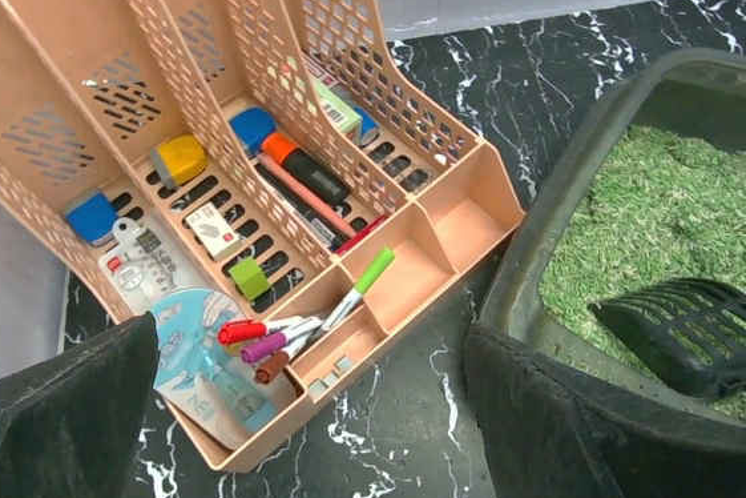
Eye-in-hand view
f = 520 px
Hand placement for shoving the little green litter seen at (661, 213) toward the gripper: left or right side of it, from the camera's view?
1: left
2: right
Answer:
2
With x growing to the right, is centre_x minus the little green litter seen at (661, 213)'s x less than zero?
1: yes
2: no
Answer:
1
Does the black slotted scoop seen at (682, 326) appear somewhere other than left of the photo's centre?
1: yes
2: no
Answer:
1
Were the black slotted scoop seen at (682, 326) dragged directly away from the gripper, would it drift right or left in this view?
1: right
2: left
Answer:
1
